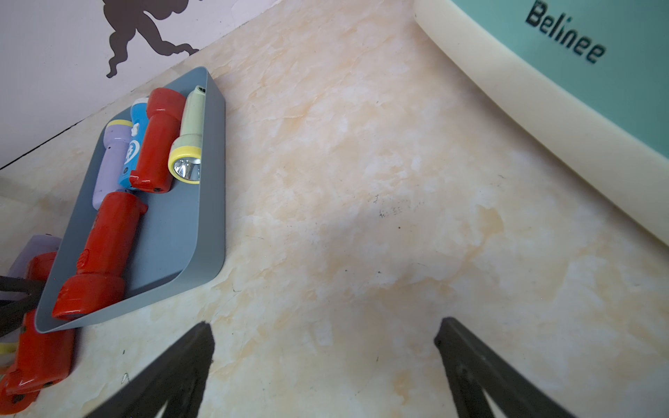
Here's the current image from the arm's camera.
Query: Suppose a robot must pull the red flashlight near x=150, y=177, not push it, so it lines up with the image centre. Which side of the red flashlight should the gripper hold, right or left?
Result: right
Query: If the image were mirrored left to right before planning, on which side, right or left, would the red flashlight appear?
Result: right
